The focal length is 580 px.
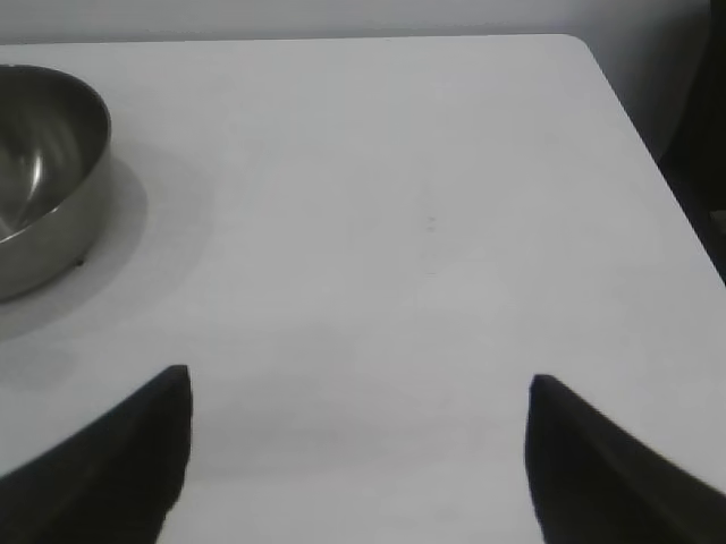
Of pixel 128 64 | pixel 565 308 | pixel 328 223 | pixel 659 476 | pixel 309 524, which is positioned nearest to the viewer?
pixel 659 476

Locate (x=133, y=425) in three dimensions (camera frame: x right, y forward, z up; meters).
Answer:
(-0.037, 0.093, -0.027)

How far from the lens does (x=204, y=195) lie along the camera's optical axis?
1.635 feet

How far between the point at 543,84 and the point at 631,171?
0.488 ft

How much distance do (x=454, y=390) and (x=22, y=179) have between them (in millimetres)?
392

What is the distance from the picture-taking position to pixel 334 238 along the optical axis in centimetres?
46.4

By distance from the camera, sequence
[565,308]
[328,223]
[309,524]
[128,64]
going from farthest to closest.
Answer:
1. [128,64]
2. [328,223]
3. [565,308]
4. [309,524]

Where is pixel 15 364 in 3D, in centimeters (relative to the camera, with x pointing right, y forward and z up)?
(-23.2, 38.8, -6.9)

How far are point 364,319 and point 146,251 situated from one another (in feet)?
0.598

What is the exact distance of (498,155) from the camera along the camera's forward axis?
1.744 feet

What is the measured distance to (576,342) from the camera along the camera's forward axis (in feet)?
1.301

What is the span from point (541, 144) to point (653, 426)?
0.914 ft

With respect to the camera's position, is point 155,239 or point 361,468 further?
point 155,239

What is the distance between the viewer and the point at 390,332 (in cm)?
40.3

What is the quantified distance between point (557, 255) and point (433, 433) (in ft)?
0.590

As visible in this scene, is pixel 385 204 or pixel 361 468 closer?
pixel 361 468

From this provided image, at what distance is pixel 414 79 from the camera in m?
0.617

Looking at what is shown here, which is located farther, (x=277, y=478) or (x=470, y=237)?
(x=470, y=237)

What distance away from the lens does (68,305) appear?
0.421 metres

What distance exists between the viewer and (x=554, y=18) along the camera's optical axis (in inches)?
27.39

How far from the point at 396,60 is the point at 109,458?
615 millimetres

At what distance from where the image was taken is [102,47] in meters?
0.666

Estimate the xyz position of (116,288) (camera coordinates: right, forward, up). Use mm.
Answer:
(-184, 431, -21)
